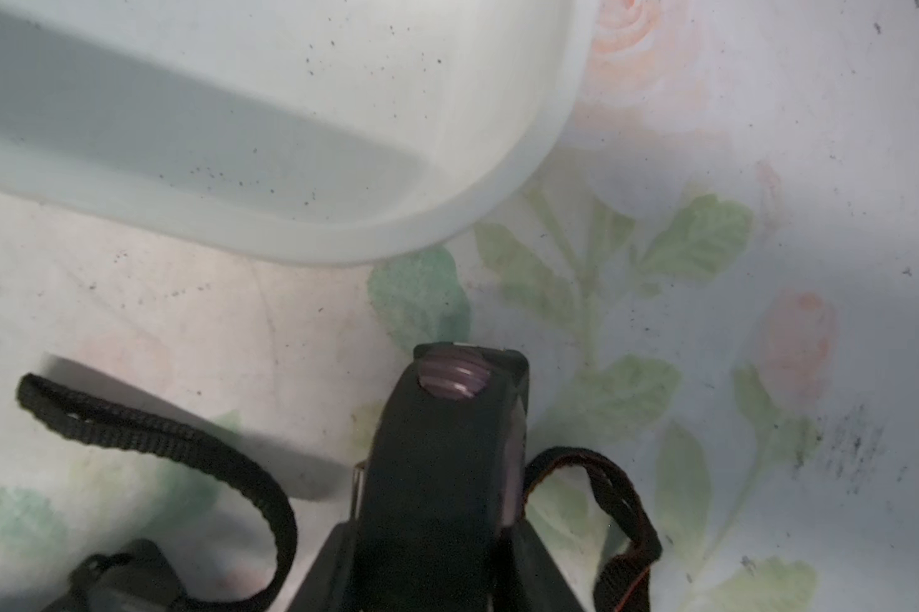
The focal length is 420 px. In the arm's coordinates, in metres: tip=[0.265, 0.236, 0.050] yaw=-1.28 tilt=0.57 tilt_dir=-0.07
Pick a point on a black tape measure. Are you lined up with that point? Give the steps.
Black tape measure: at (442, 447)
Spot straight below the gripper: (424, 538)
Gap right in the picture ≈ 0.000 m
Gap up in the picture ≈ 0.022 m
Picture right, in the arm's axes = (cos(yaw), sin(yaw)) = (cos(-1.28), sin(-1.28)) = (0.287, -0.958)
Picture up, in the arm's axes = (-sin(yaw), cos(yaw)) = (0.958, 0.287)
Move = gap right * picture right + gap up * picture up = 0.000 * (0.287, -0.958) + 0.022 * (0.958, 0.287) = (0.021, 0.006) m
New position = tip + move = (0.265, 0.236) + (0.021, 0.006) = (0.286, 0.242) m
Length of the move = sqrt(0.021^2 + 0.006^2) = 0.022 m
Lined up (within 0.02 m)? 0.022 >= 0.02, so no
